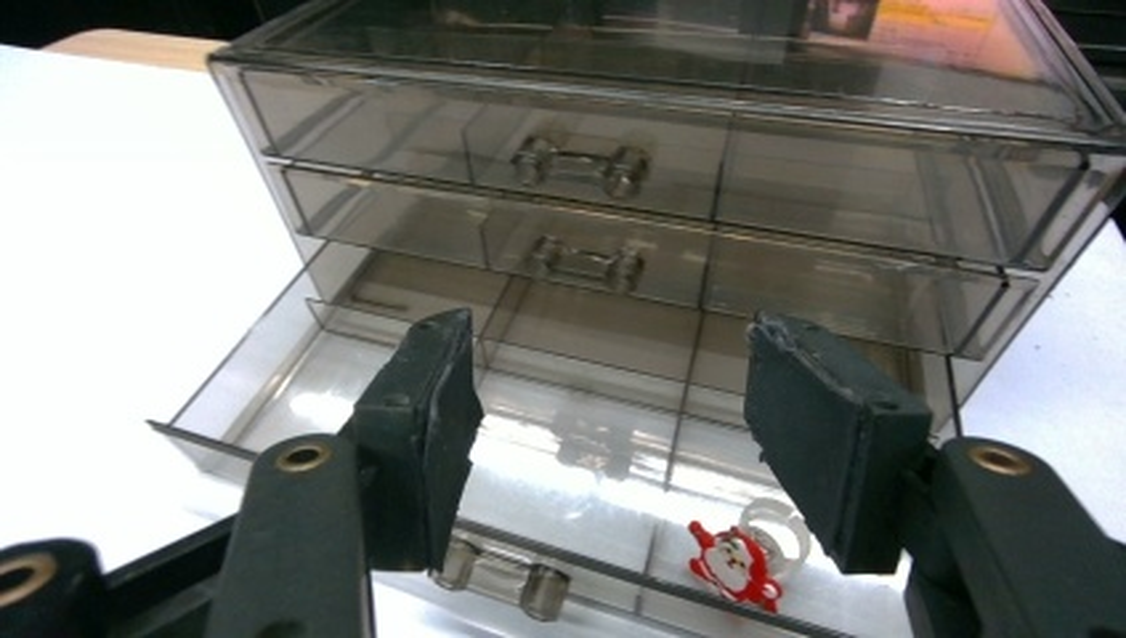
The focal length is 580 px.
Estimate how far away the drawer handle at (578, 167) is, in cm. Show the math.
Actual size ≈ 3.8 cm
Opposite edges: (513, 160), (647, 175)
Apparent size = sqrt((647 - 513)^2 + (175 - 160)^2) = 135 px
Depth = focal length * actual size / apparent size = 580 * 3.8 / 135 = 16.3 cm
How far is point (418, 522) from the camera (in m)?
0.073
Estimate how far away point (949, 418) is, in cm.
16.8
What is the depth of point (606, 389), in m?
0.203
